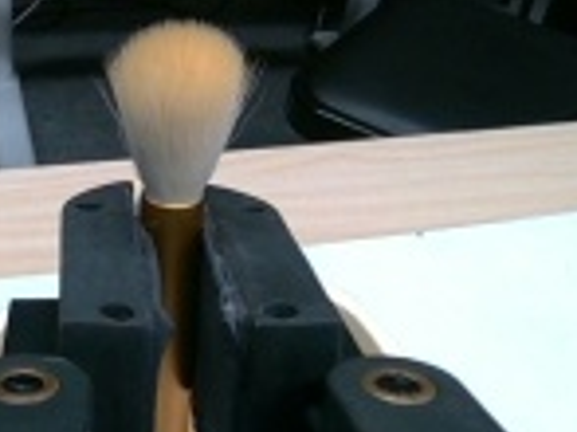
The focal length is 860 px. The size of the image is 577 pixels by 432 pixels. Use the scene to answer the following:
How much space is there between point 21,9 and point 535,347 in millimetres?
1804

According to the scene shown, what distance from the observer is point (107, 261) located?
0.094 m

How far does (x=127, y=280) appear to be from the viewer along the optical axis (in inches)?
3.52

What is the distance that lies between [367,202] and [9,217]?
0.174 m

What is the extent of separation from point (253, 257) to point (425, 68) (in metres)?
0.935

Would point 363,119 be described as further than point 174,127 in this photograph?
Yes

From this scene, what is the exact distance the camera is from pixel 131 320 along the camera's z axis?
3.23 inches

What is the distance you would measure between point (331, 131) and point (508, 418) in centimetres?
65.2

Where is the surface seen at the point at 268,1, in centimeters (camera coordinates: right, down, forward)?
(-6.0, -54.5, 223.7)

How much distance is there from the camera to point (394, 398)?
78 millimetres

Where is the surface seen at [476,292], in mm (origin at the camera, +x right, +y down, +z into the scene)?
(73, 31, 363)

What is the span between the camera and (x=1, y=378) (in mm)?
73

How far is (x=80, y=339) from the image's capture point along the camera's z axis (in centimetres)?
8.1

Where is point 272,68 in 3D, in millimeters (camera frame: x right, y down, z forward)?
(-43, -327, 1949)

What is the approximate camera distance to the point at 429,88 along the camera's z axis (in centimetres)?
97.0

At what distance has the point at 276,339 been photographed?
0.272ft

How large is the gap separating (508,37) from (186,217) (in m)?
1.057

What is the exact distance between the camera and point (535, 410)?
31.6cm

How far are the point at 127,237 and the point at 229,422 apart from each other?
2.7 cm
